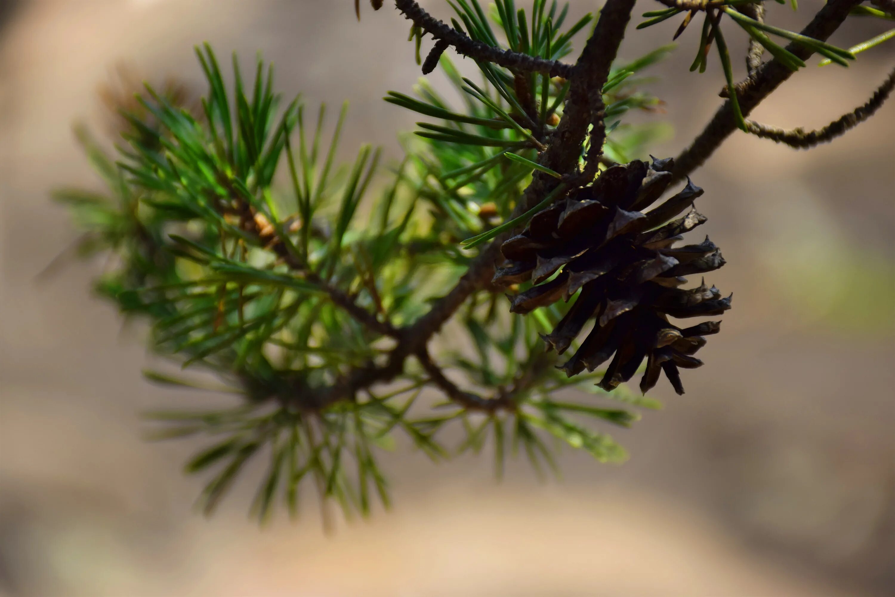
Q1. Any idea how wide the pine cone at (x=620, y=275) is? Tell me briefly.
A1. Side to side, the width of the pine cone at (x=620, y=275) is about 4.2 centimetres.

